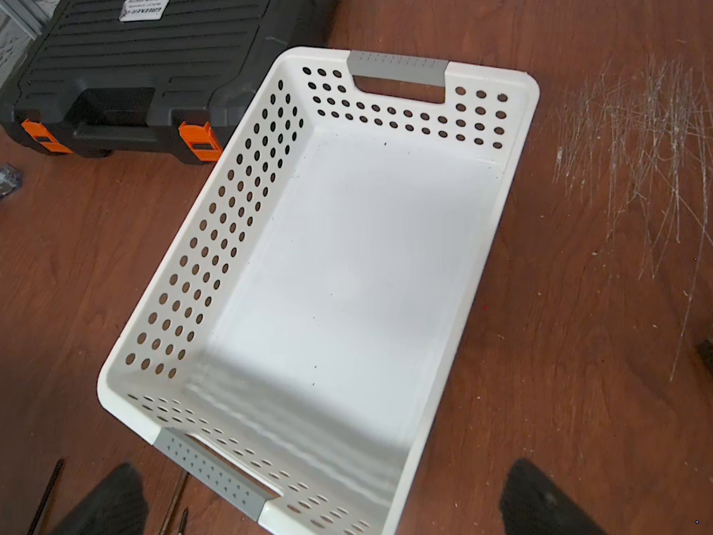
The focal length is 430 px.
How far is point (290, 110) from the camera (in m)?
0.384
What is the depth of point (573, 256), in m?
0.303
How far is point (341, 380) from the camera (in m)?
0.316
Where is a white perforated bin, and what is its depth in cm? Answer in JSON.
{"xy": [284, 352], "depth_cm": 33.8}
